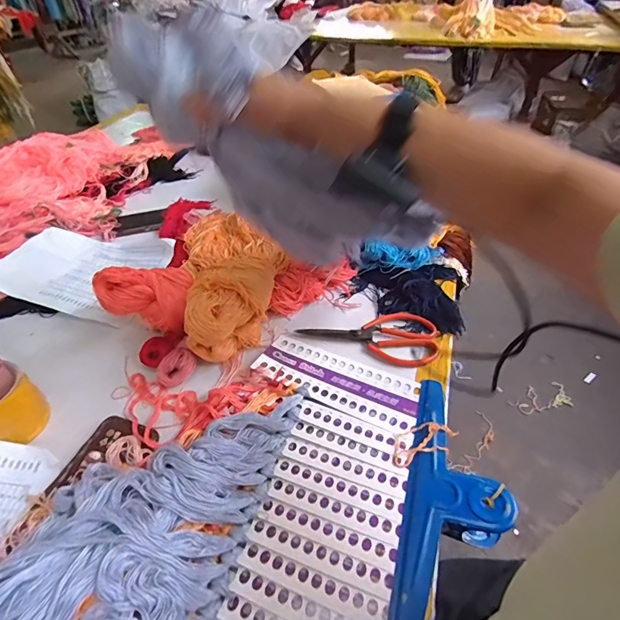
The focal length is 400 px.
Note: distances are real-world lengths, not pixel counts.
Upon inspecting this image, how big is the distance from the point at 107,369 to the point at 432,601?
491 mm

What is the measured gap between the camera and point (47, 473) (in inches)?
17.67

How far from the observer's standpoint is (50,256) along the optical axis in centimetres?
74.2

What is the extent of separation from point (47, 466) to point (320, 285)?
44.1 cm

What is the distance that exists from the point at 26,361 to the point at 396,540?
566mm

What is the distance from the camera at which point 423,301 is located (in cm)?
61.8

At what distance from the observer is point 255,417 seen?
0.461m

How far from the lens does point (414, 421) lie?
0.485 meters

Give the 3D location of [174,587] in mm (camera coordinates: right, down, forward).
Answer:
(-120, 245, 349)

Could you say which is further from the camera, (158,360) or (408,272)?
(408,272)

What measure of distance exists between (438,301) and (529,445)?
799 millimetres

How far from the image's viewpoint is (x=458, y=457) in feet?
3.704

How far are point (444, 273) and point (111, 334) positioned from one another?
560mm

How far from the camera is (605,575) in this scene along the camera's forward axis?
25.1 centimetres

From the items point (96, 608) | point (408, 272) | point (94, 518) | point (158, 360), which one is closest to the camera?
point (96, 608)

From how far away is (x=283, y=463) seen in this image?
0.449m

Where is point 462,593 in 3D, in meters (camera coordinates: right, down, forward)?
(0.179, 0.334, 0.466)

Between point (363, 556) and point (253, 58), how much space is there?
2812mm

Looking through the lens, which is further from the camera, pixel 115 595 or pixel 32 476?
pixel 32 476

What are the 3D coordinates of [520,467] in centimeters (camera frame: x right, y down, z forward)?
(59.0, 44.3, 110.7)

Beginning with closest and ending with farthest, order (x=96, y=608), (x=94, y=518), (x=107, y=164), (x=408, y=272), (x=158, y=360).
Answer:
1. (x=96, y=608)
2. (x=94, y=518)
3. (x=158, y=360)
4. (x=408, y=272)
5. (x=107, y=164)

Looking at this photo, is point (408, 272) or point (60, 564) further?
point (408, 272)

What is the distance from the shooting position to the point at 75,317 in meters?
0.638
